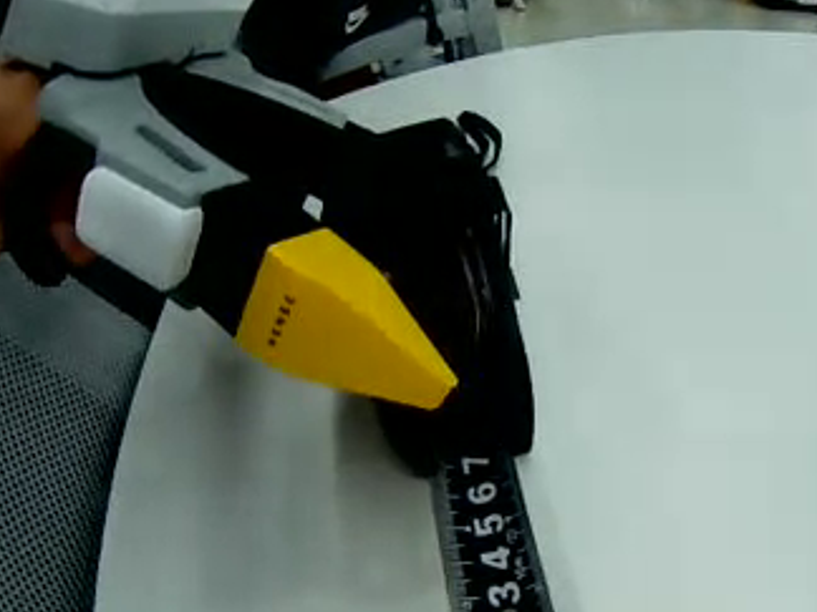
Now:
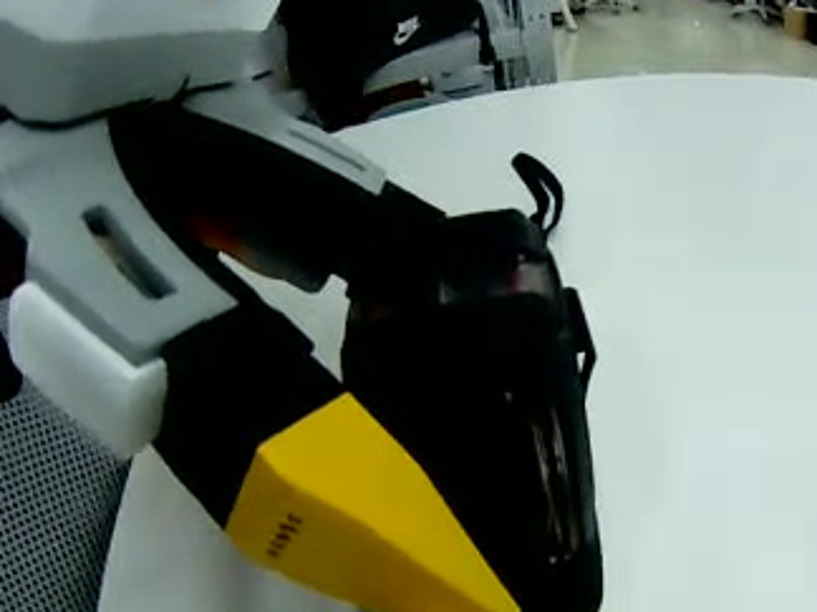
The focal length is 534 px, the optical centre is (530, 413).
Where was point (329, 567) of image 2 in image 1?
[319, 342]
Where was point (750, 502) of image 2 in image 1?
[671, 348]
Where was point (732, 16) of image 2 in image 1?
out of view
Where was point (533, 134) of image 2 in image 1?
[479, 97]
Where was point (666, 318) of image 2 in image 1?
[595, 222]
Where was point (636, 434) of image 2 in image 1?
[571, 306]
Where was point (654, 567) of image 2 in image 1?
[591, 402]
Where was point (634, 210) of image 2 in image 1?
[567, 146]
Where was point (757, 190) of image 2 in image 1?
[679, 122]
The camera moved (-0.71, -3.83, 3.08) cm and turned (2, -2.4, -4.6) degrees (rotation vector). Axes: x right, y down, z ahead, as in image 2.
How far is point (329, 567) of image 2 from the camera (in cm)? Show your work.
In image 1: (319, 342)
Lens distortion: too large to triangulate
Depth ≈ 7.6 cm
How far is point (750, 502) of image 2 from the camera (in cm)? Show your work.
In image 1: (671, 348)
Lens distortion: too large to triangulate
Depth ≈ 14.8 cm
